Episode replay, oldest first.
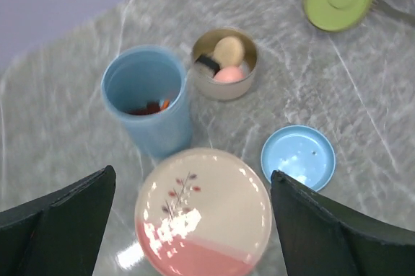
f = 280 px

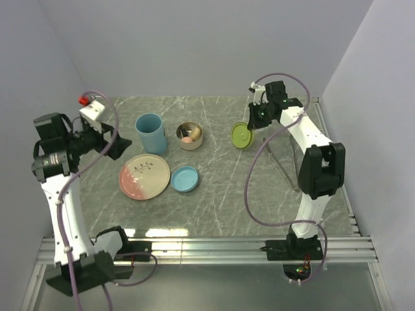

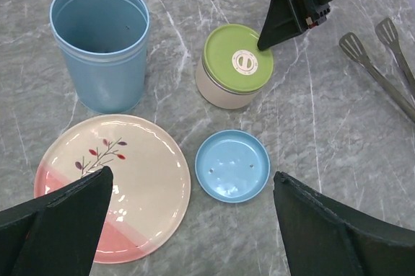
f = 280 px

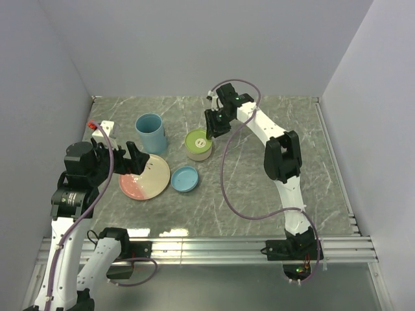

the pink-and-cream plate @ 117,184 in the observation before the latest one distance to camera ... 40 centimeters
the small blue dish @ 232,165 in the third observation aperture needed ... 11 centimeters
